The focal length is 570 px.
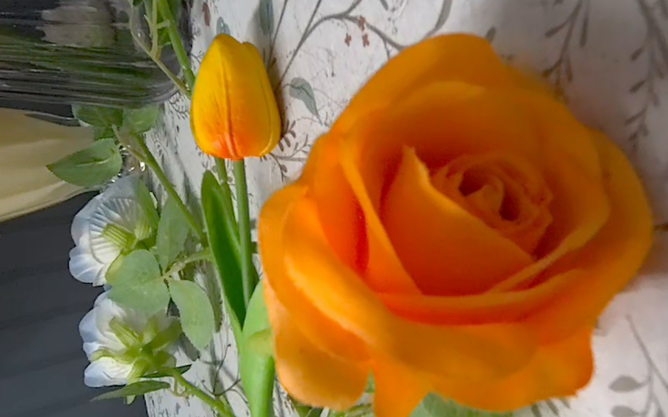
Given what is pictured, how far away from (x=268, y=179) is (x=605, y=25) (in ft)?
0.604

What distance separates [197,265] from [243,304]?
5.32 inches

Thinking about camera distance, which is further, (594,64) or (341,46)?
(341,46)

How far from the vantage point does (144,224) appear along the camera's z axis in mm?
466

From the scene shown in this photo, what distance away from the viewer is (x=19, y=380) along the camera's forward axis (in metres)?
0.752

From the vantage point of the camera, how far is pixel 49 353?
0.770 m

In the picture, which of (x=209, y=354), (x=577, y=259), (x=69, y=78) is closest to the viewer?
(x=577, y=259)

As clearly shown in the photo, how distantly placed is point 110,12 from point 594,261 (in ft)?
1.096

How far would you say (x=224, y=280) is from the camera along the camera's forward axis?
260mm

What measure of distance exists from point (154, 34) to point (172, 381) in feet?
0.811

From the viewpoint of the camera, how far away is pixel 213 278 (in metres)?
0.375

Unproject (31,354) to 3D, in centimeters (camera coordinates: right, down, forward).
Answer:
(-37.1, 17.5, 76.1)

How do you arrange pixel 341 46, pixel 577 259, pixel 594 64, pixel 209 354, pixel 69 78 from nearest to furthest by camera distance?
pixel 577 259 → pixel 594 64 → pixel 341 46 → pixel 69 78 → pixel 209 354

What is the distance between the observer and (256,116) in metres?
0.231

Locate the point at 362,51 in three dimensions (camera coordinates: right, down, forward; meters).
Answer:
(0.010, -0.046, 0.183)

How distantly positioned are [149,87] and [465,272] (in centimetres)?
30.8

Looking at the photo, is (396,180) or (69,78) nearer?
(396,180)

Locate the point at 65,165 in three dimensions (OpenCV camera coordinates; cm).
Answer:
(-18.5, -2.7, 43.5)

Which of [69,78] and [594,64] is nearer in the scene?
[594,64]

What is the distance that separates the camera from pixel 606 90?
0.106 m

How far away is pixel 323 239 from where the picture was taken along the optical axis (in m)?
0.096

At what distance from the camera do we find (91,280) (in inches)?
18.69

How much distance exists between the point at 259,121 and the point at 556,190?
15.4 centimetres
